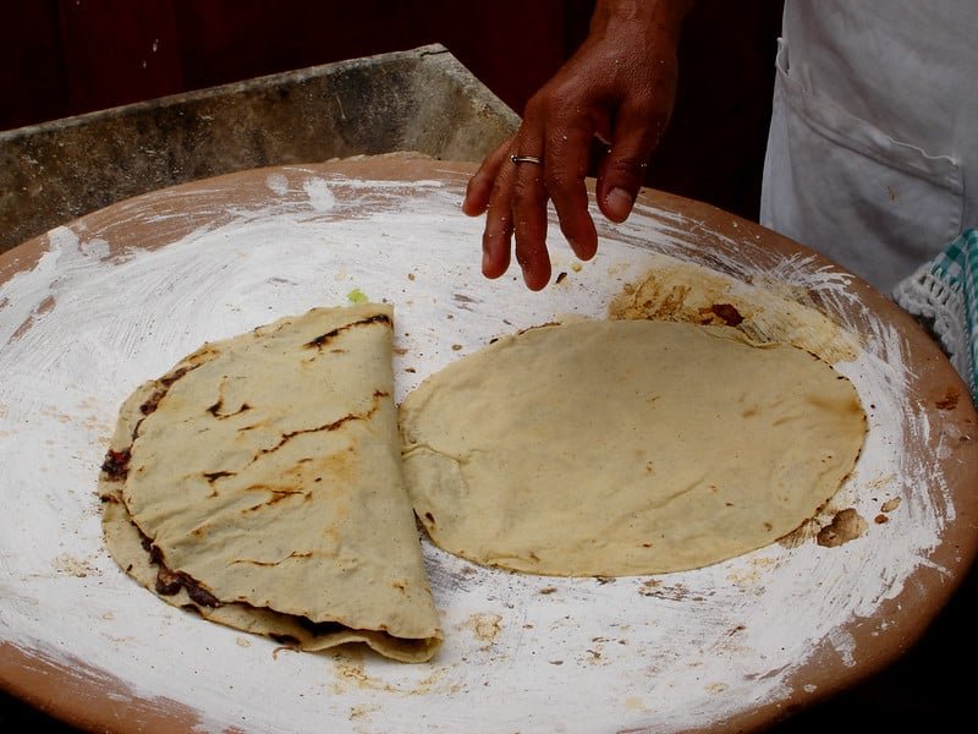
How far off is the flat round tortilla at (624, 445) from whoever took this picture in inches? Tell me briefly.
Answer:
Somewhere near 39 in.
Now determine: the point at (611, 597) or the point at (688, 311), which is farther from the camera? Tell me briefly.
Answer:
It's the point at (688, 311).
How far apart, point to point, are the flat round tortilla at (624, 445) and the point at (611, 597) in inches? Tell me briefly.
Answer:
Estimated: 5 in.
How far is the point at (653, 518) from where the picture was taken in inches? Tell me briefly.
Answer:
That's 37 in.
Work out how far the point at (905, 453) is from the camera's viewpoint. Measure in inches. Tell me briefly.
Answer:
Looks like 38 in.
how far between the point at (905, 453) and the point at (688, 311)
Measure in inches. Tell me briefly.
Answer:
I'd say 8 in.
